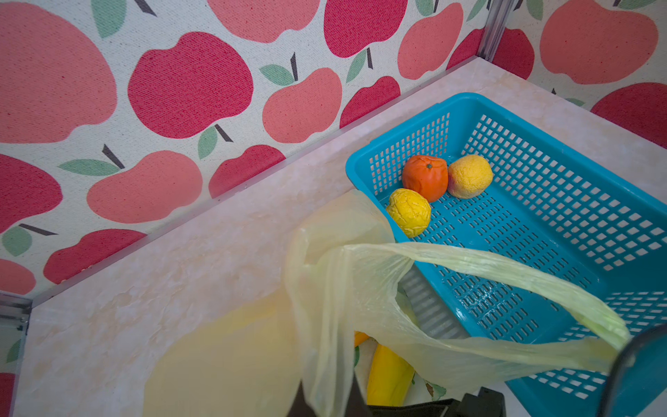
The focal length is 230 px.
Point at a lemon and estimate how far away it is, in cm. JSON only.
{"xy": [408, 209], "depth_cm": 34.4}
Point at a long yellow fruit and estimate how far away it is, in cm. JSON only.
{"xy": [392, 372], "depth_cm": 27.1}
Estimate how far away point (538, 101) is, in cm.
49.8
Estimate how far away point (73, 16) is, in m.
0.273
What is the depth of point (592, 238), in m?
0.315
